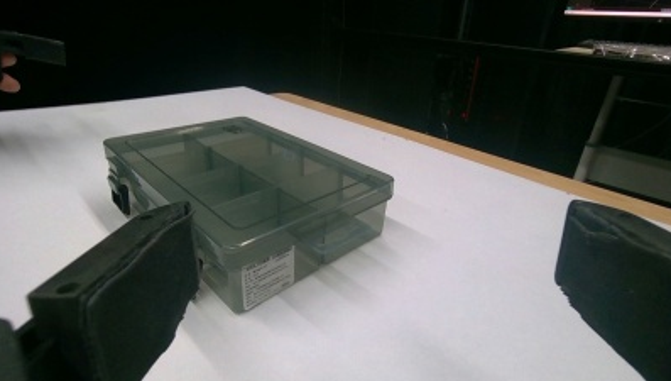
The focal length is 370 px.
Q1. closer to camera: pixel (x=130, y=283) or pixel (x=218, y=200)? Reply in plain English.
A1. That's pixel (x=130, y=283).

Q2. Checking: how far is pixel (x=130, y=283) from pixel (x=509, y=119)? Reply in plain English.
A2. Roughly 1.846 m in a straight line.

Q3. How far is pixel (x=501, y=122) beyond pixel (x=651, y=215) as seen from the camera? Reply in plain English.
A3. By about 1.369 m.

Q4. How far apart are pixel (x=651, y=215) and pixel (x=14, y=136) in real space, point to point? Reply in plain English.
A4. Looks like 0.692 m.

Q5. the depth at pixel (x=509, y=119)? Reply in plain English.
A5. 1.672 m.

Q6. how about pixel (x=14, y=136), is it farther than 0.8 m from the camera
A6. No

